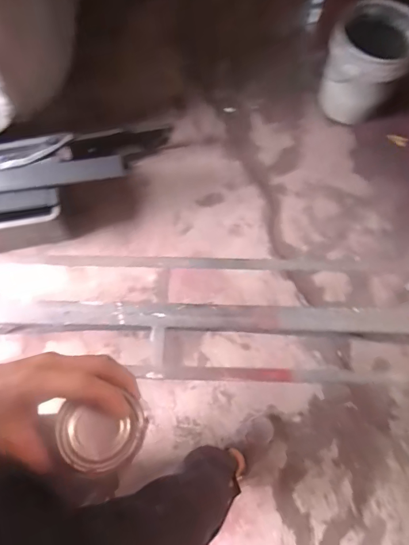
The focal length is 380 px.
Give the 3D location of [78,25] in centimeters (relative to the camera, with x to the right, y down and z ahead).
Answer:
(-44.9, -88.3, 136.6)

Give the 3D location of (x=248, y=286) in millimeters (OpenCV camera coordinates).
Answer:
(158, 49, 1352)

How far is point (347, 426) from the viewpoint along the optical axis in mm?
1153

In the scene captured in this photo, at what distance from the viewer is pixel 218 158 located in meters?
1.469

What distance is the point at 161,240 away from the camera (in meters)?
1.374

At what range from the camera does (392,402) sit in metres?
1.143

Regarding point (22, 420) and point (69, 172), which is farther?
point (69, 172)

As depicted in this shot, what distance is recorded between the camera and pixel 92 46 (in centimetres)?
144.8

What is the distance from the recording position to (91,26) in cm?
139.8

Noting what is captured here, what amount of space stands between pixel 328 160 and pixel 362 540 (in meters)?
1.261

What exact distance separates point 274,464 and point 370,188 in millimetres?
1032

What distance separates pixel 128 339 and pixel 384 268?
92.3 centimetres

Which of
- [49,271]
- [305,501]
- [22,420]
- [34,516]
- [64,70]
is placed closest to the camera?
[22,420]

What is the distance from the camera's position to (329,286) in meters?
1.313

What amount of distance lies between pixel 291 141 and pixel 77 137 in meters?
0.796

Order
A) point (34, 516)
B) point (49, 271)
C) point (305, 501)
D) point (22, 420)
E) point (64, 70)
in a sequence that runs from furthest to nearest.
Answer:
1. point (64, 70)
2. point (49, 271)
3. point (305, 501)
4. point (34, 516)
5. point (22, 420)

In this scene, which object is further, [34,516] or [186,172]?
[186,172]

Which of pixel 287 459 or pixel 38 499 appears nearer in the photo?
pixel 38 499

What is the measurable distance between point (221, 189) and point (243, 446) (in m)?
0.915

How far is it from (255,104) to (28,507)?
1496 millimetres

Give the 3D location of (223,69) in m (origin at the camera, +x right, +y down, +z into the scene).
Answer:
(0.076, -0.808, 1.509)

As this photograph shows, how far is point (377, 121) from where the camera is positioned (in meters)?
1.493

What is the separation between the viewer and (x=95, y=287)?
1.373m
